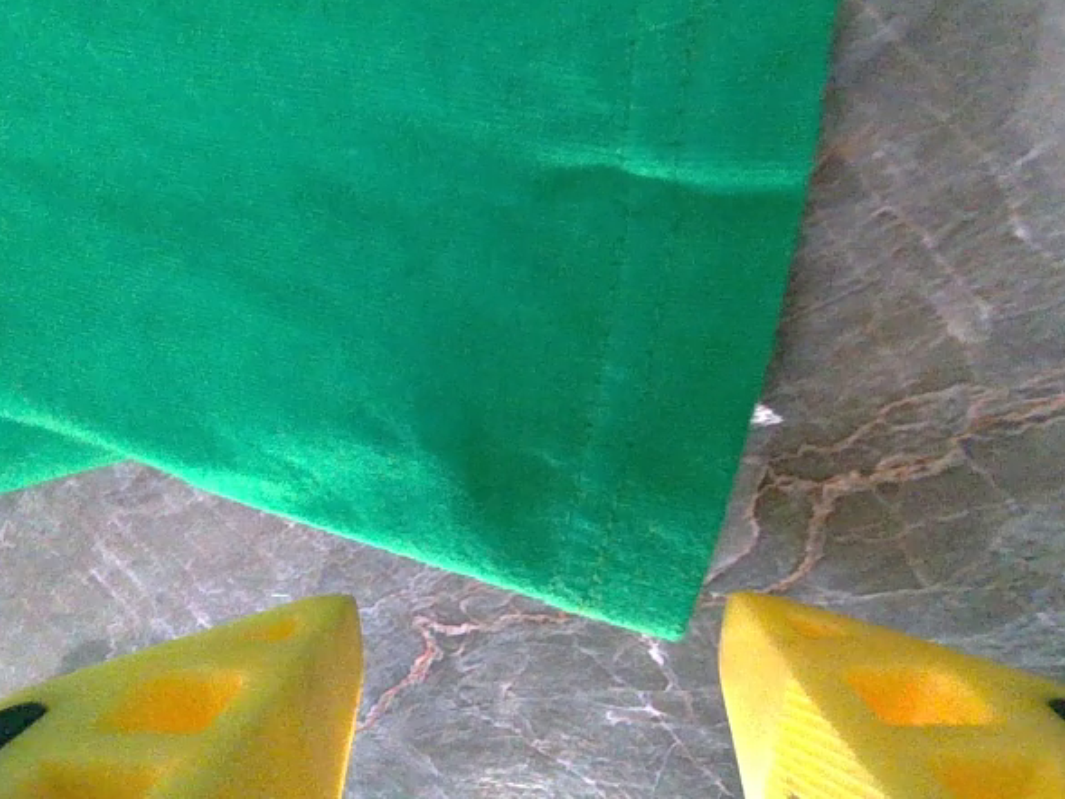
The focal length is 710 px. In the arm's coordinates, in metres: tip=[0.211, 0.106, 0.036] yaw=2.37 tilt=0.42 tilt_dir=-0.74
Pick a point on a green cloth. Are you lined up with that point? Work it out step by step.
Green cloth: pixel (378, 234)
Where the gripper would land: (590, 536)
Offset right in the picture: about -0.034 m
Offset up in the picture: about 0.044 m
Picture right, in the arm's axes = (cos(yaw), sin(yaw)) = (cos(2.37), sin(2.37)) = (-0.717, 0.697)
Picture up, in the arm's axes = (-sin(yaw), cos(yaw)) = (-0.697, -0.717)
Move = offset right * picture right + offset up * picture up = -0.034 * (-0.717, 0.697) + 0.044 * (-0.697, -0.717) = (-0.006, -0.055) m
New position = tip + move = (0.211, 0.106) + (-0.006, -0.055) = (0.205, 0.051) m
Length of the move = sqrt((-0.006)^2 + (-0.055)^2) = 0.055 m
Lined up (within 0.02 m)? 0.055 >= 0.02, so no
